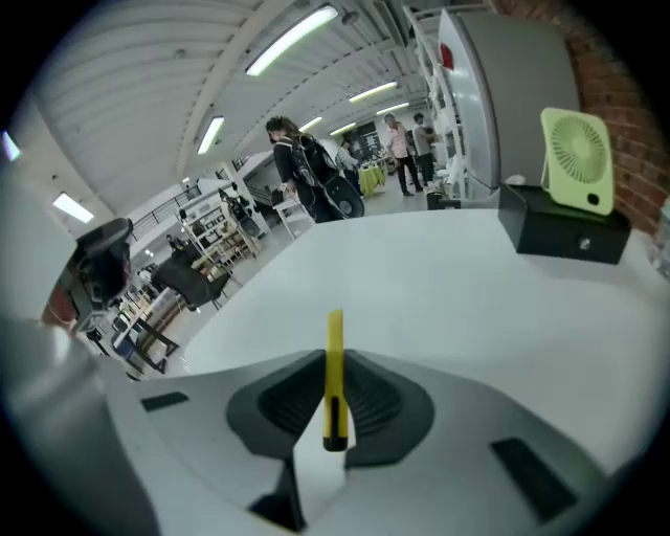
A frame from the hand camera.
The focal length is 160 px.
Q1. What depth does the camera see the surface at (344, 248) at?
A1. about 371 millimeters

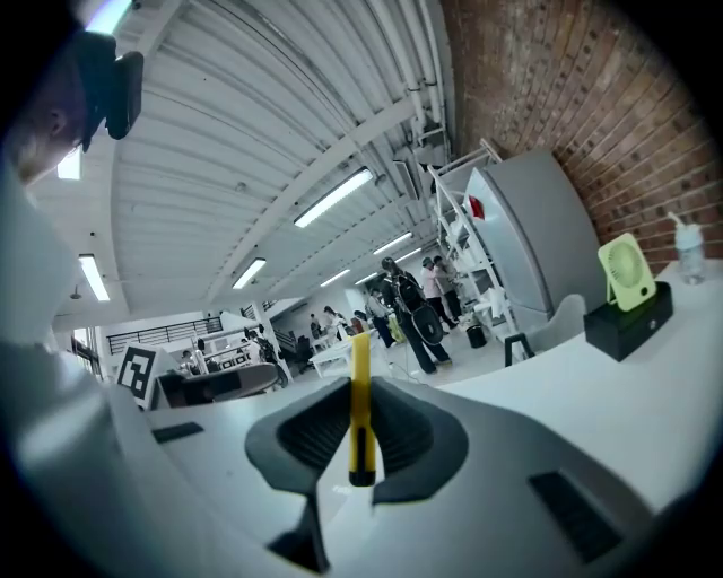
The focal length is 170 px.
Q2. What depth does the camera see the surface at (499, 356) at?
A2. about 1507 millimeters

